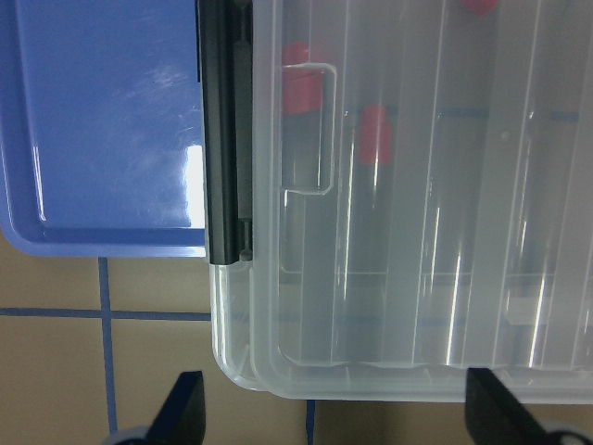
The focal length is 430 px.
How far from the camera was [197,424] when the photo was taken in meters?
0.14

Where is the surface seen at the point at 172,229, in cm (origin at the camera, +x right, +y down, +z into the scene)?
(-13.8, 0.6, 47.2)

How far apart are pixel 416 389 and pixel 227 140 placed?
0.696ft

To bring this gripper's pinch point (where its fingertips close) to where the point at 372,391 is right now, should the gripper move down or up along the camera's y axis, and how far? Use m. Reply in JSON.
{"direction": "down", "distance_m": 0.058}

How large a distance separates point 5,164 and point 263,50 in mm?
318

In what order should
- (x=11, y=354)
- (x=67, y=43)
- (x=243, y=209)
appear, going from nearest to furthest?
(x=243, y=209) < (x=67, y=43) < (x=11, y=354)

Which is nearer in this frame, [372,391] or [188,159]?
[372,391]

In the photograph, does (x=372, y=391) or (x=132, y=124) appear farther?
(x=132, y=124)

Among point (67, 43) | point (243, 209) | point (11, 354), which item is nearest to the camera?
point (243, 209)

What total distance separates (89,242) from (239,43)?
0.29 metres

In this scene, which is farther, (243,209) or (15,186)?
(15,186)

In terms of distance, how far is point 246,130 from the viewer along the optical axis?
28.4cm

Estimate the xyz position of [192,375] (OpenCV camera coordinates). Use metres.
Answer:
(-0.035, 0.049, 0.140)

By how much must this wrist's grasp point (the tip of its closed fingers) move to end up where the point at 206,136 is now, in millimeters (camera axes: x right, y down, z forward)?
(-73, -115, 120)

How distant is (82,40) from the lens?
43.0 cm

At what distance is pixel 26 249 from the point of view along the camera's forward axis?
44.6 centimetres

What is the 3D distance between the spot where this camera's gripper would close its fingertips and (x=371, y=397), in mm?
149

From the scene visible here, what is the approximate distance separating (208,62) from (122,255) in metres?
0.26

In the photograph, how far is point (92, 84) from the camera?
0.44 m

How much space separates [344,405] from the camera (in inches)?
20.60

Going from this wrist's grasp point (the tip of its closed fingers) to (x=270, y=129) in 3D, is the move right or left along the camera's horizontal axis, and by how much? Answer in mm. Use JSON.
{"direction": "left", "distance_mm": 31}

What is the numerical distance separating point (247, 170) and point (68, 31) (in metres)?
0.29

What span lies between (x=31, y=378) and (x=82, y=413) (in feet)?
0.24

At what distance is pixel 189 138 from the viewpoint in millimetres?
451

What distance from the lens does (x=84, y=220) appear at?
0.47m

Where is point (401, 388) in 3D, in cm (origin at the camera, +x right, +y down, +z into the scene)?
(7.1, 11.4, 29.7)

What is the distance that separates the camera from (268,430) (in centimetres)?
52.9
